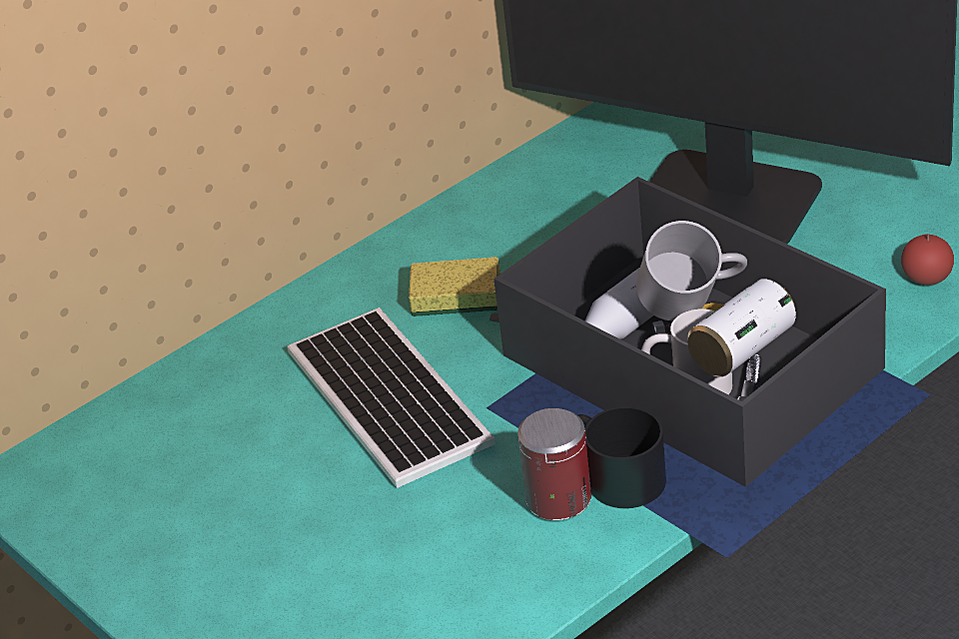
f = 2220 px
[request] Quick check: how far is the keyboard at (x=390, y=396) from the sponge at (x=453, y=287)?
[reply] Roughly 0.7ft.
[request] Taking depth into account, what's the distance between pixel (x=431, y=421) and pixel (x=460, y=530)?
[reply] Roughly 0.6ft.
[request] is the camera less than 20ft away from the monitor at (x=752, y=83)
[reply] Yes.
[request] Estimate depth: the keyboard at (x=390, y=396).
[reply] Roughly 8.7ft.
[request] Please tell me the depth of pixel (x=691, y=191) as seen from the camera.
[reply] Roughly 9.6ft.
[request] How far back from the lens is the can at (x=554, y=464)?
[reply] Roughly 8.0ft.
